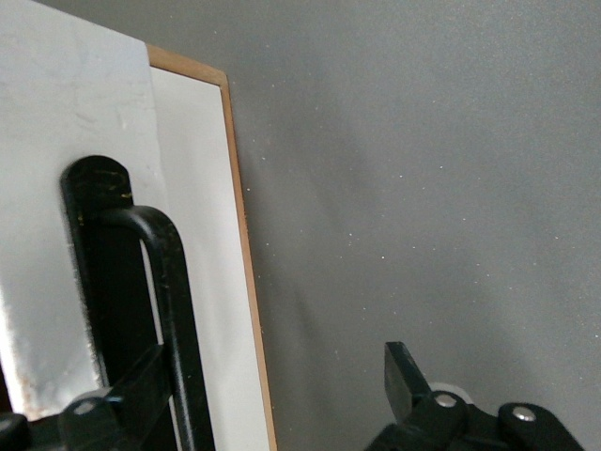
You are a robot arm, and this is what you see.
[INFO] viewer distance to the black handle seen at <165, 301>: 5.5 in
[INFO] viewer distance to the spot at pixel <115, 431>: 3.5 in
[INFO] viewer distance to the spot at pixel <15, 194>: 5.5 in
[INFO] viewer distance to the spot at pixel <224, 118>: 11.1 in
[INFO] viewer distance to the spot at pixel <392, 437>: 3.3 in
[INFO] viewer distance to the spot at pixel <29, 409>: 5.5 in
